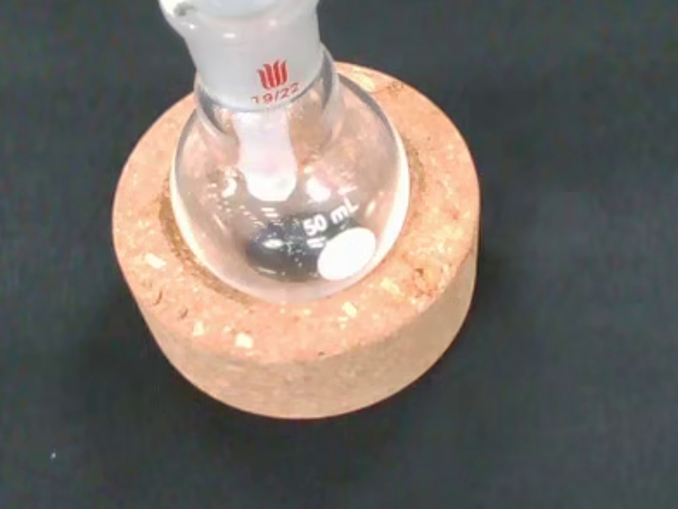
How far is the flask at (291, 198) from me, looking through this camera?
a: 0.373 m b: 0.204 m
b

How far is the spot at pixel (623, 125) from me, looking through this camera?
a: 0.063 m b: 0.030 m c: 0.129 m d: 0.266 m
d

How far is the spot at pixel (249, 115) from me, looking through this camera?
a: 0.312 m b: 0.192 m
b

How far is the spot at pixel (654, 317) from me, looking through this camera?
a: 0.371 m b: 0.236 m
b

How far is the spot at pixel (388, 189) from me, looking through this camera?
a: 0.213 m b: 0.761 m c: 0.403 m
a

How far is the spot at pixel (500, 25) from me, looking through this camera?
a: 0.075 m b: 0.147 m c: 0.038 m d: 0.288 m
d

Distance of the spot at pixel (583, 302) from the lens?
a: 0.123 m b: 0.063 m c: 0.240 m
c

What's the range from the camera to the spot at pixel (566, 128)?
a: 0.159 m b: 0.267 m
b

